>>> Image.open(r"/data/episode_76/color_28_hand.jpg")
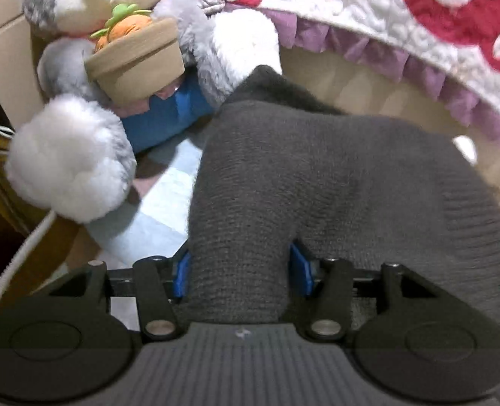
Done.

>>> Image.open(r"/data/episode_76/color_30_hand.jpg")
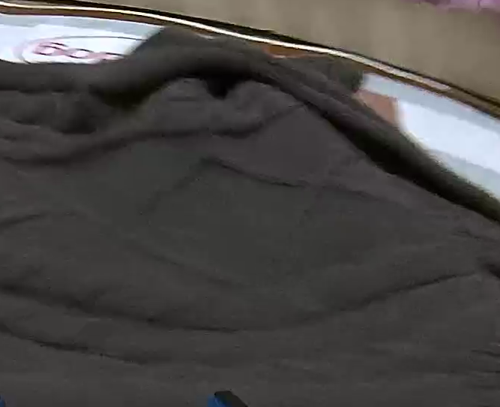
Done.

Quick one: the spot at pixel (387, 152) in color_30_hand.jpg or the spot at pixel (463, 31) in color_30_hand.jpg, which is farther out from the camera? The spot at pixel (463, 31) in color_30_hand.jpg.
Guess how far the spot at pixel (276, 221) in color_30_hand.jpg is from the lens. ~29.9 centimetres.
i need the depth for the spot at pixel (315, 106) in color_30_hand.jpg ~34.6 centimetres.
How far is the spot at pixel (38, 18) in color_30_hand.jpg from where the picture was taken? ~47.8 centimetres.
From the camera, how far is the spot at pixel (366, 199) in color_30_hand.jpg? ~31.6 centimetres.
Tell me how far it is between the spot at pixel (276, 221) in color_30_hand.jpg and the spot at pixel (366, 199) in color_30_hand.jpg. ~5.7 centimetres.
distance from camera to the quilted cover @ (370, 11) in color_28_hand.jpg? ~26.4 centimetres.
